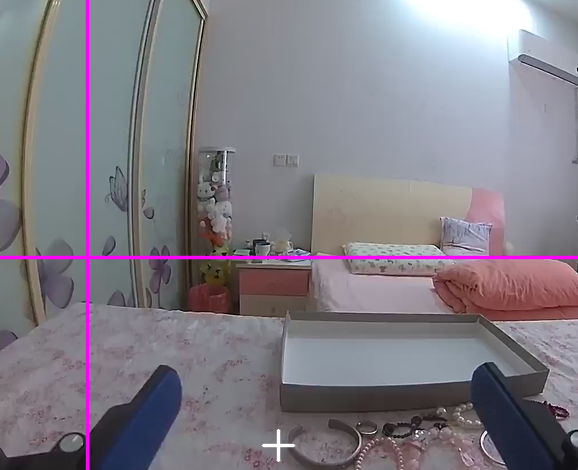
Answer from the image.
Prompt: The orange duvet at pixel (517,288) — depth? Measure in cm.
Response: 120 cm

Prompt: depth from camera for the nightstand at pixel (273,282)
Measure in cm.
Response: 216 cm

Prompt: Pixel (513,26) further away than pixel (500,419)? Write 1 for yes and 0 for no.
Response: 1

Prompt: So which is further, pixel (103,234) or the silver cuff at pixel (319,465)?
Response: Pixel (103,234)

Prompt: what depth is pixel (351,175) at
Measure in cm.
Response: 243 cm

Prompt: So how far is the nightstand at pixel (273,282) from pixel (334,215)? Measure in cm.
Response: 64 cm

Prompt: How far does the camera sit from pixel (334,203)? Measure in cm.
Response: 239 cm

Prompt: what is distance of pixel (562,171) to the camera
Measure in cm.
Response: 237 cm

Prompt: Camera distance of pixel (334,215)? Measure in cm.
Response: 239 cm

